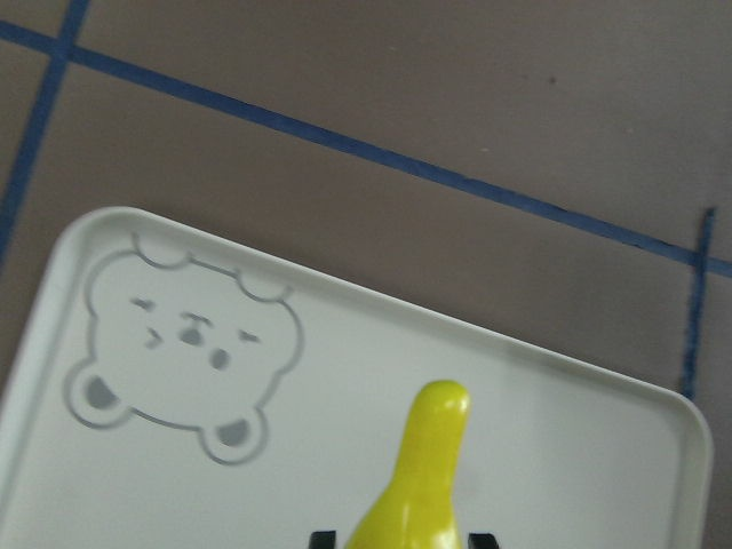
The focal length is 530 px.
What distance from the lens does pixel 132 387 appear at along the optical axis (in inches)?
10.86

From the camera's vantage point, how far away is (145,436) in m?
0.274

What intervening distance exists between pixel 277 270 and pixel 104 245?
0.091 metres

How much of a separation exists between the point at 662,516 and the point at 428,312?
19.3 centimetres

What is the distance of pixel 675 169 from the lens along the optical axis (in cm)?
35.5

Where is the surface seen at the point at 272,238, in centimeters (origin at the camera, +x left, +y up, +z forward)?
(5.3, 2.2, 30.0)

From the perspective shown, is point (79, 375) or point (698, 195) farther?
point (698, 195)

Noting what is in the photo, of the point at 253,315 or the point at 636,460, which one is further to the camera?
the point at 636,460

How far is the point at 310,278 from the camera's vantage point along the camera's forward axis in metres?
0.294

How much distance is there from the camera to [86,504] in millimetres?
265

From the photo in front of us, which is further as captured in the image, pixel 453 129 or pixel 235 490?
pixel 453 129

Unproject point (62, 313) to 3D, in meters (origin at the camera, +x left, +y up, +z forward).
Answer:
(0.156, -0.019, 0.272)

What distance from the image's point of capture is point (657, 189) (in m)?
0.350

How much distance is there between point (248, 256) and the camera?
29.0cm

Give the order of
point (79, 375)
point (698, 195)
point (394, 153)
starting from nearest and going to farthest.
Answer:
1. point (79, 375)
2. point (394, 153)
3. point (698, 195)

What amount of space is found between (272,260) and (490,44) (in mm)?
197

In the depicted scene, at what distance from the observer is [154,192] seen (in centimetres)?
29.1

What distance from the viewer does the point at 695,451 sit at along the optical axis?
12.84 inches

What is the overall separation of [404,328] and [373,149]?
4.25 inches

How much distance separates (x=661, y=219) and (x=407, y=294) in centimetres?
18.0

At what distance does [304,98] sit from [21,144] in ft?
0.506

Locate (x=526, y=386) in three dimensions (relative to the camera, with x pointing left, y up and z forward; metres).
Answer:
(-0.095, -0.064, 0.316)

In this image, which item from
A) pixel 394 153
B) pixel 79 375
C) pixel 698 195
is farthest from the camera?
pixel 698 195
